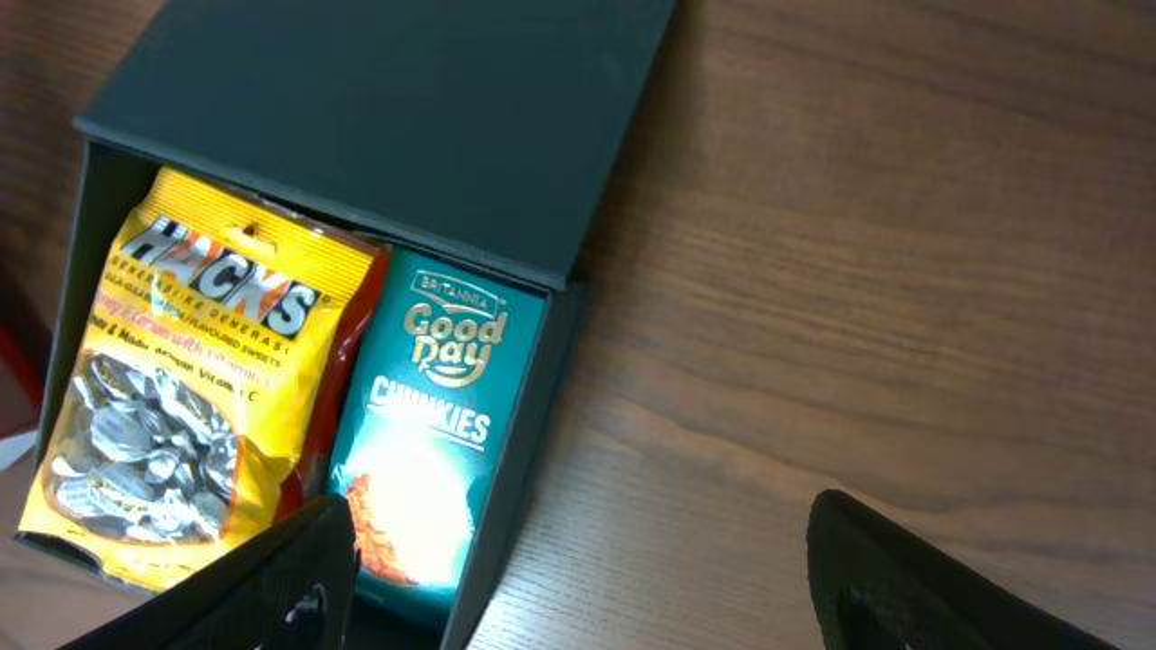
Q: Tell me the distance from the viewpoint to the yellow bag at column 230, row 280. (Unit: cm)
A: The yellow bag at column 230, row 280 sits about 23.3cm away.
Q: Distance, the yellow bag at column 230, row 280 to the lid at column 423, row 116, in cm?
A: I get 10.2cm.
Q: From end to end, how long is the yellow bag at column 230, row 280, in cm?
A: It's 16.9cm long.
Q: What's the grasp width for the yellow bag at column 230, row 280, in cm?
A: 9.4cm or so.
